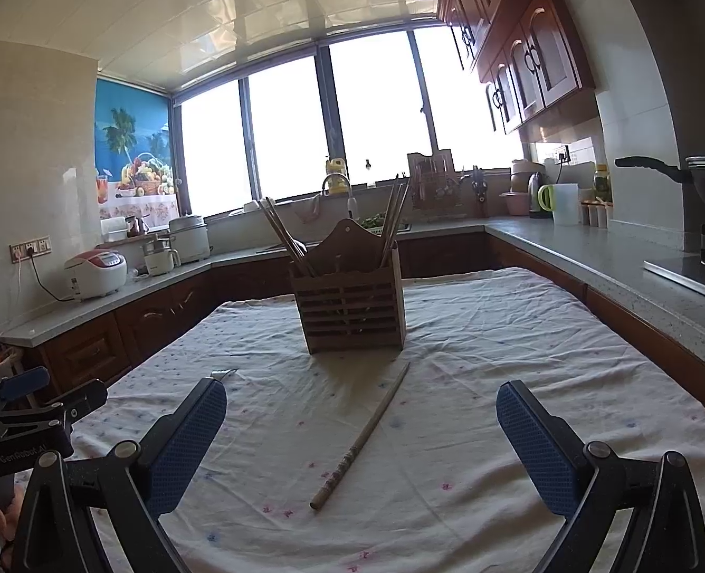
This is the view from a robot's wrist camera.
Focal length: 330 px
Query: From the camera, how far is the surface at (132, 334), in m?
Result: 1.093
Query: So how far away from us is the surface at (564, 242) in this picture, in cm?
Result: 71.7
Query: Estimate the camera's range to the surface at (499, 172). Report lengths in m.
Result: 1.893
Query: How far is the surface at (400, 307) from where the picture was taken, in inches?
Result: 17.9
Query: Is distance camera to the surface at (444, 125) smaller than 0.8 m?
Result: no
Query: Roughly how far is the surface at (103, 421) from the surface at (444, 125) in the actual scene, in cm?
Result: 228.0
